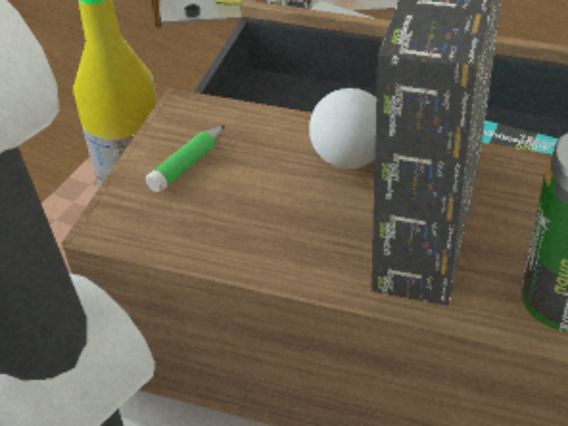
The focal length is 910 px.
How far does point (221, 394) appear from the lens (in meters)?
0.801

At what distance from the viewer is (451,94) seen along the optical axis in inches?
20.86

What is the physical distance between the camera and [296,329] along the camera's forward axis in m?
0.698

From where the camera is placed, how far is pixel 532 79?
3.001ft

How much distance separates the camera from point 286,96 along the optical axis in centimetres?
98.3

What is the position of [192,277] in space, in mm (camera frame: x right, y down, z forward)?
(-69, 49, 695)

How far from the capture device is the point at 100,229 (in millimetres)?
735

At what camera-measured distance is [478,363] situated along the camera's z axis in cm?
65.6

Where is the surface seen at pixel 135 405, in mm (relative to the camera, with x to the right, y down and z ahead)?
(-134, 174, 833)

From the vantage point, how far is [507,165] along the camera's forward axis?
30.12 inches

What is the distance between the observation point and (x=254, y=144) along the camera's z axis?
800 millimetres

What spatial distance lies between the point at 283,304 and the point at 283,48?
0.394 m

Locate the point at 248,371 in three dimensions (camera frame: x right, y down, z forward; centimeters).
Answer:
(-2.9, 13.1, 76.1)
